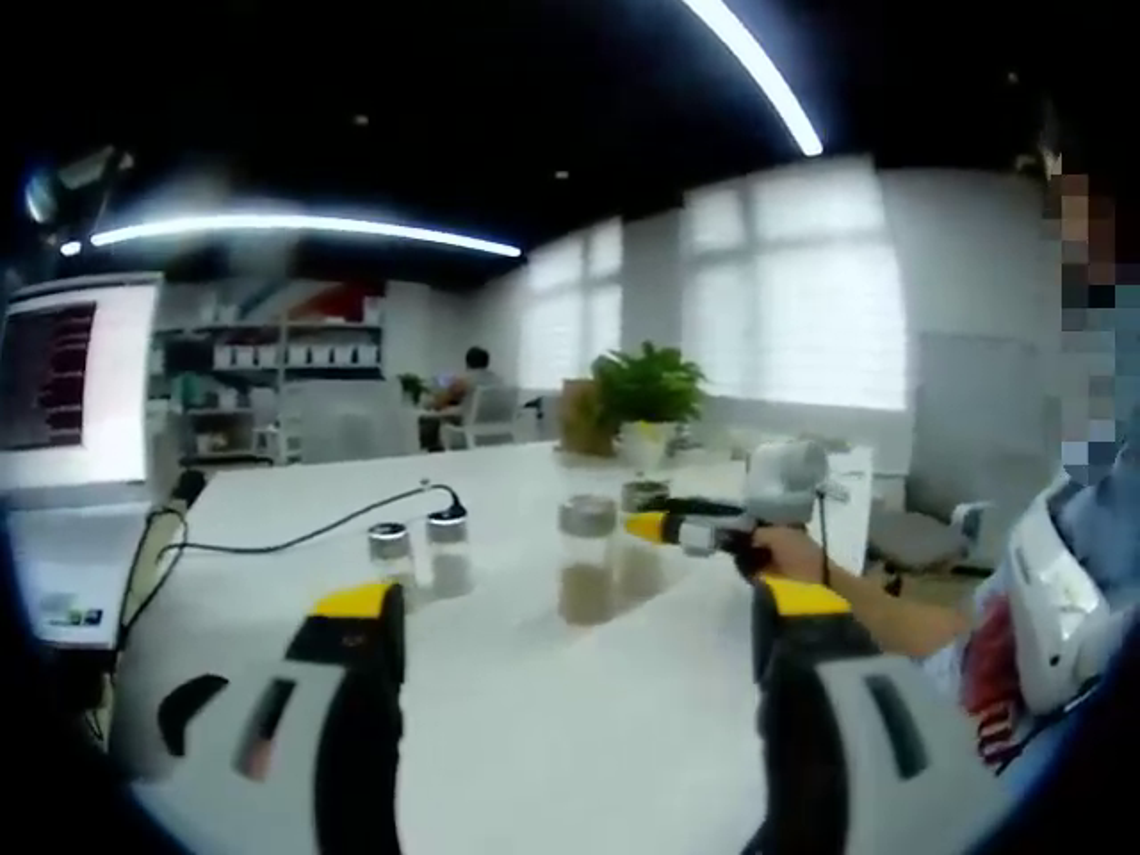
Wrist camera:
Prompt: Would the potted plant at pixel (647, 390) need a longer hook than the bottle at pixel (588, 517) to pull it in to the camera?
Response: yes

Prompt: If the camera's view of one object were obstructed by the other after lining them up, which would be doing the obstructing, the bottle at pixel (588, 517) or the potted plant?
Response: the bottle

